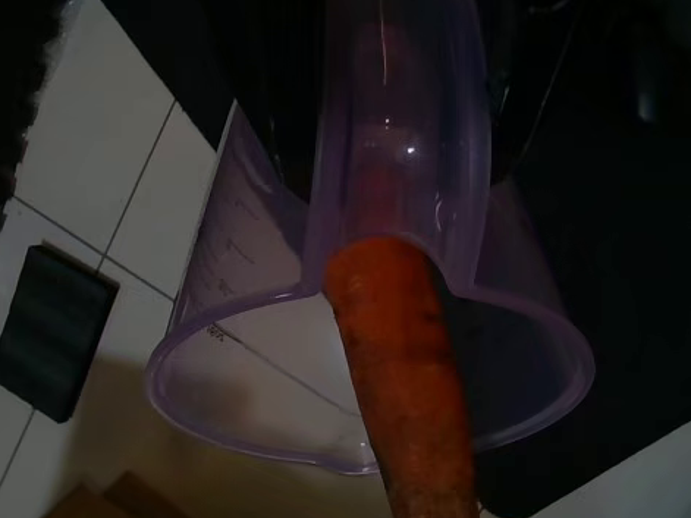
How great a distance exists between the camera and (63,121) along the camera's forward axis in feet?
2.693

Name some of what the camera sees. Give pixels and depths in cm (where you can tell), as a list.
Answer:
- purple measuring cup (448, 219)
- carrot (410, 388): 9.7 cm

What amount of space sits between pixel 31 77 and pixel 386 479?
867 mm

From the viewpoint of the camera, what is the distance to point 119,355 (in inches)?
33.12

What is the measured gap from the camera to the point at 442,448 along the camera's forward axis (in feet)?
0.330

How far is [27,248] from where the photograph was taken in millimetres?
858

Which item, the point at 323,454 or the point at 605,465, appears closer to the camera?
the point at 323,454

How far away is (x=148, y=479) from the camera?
33.53 inches

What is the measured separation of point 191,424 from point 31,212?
80.8 cm

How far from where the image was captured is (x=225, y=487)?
83.0 centimetres

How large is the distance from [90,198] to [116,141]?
9.2 cm

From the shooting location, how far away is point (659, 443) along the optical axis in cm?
67.6

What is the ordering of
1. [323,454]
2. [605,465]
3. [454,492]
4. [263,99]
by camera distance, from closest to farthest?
1. [263,99]
2. [454,492]
3. [323,454]
4. [605,465]

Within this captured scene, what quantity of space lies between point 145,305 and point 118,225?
0.396 feet

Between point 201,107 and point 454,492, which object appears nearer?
point 454,492

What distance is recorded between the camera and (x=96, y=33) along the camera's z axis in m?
0.790

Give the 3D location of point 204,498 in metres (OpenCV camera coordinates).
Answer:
(-0.205, 0.348, 0.838)

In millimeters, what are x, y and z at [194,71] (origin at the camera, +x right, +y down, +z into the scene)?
(-197, -245, 758)
